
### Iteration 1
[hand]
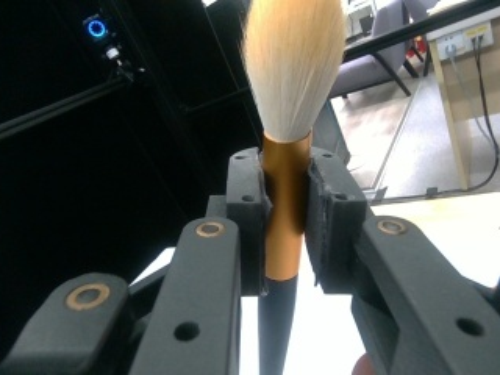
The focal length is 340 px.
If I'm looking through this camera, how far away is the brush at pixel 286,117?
0.09 meters
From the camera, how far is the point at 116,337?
0.05 meters
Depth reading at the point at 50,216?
1.18 meters
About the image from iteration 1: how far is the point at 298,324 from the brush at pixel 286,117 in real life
0.31 meters
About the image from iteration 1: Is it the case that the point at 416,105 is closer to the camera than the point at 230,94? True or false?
False

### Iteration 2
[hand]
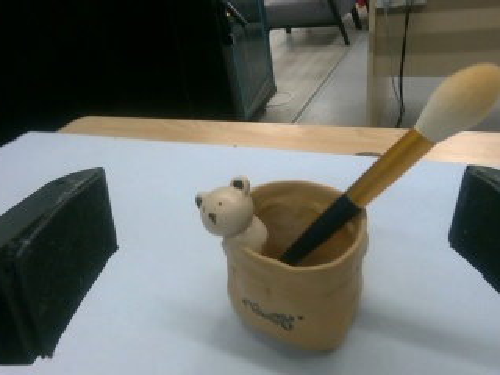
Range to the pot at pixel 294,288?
0.16 meters
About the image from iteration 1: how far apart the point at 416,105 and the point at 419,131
0.59 meters
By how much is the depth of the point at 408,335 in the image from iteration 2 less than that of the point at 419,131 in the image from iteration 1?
2.09 meters
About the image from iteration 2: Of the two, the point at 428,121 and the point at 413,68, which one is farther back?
The point at 413,68
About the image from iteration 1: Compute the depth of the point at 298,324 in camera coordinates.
0.35 meters
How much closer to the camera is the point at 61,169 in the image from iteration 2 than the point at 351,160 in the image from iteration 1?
1.92 meters
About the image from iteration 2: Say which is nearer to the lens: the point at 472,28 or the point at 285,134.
The point at 285,134
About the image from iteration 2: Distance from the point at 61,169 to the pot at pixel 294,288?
0.40 meters
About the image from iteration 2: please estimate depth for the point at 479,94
0.13 meters
